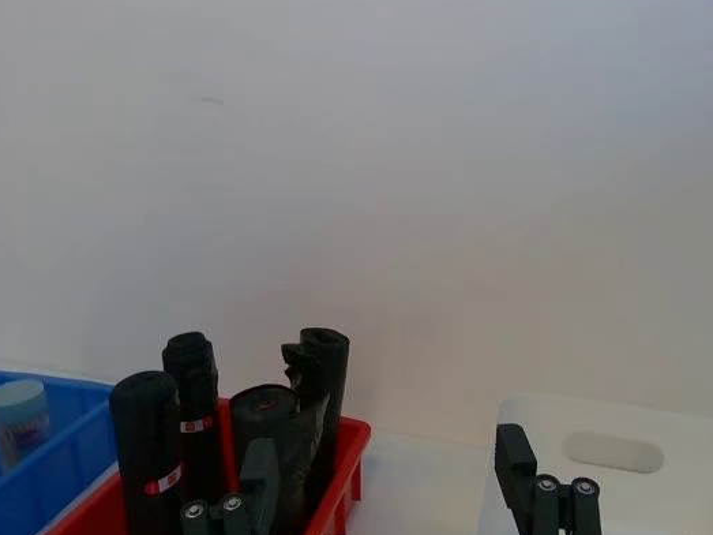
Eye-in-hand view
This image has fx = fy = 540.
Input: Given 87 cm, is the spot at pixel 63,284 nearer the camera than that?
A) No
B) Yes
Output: B)
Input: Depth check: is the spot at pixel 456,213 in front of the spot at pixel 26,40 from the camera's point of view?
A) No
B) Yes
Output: B)
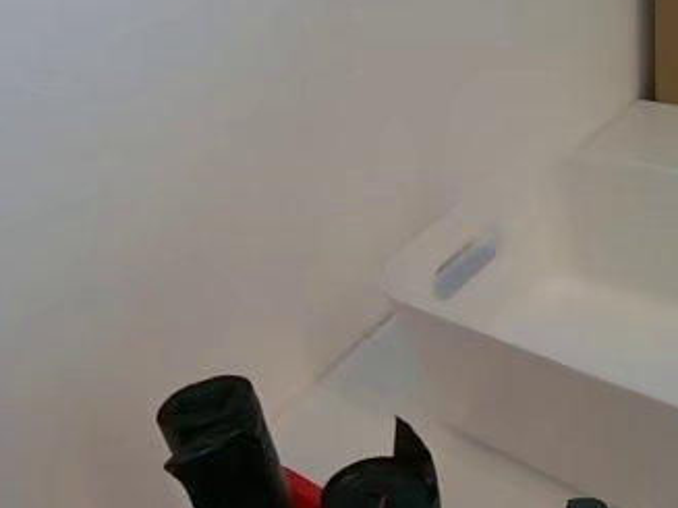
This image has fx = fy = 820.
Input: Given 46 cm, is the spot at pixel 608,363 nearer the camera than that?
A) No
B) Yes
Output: A)
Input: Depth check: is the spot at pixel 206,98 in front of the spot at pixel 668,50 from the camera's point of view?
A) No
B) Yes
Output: B)
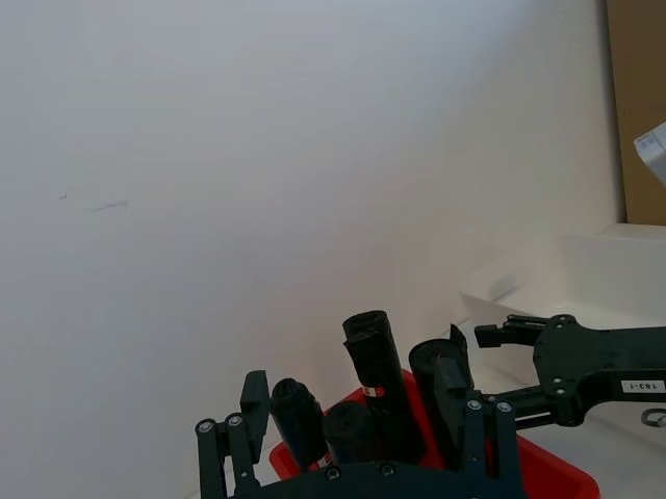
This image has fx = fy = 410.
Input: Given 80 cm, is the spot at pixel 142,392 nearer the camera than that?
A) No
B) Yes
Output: B)
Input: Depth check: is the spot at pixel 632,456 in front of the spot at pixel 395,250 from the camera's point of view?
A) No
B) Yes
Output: B)
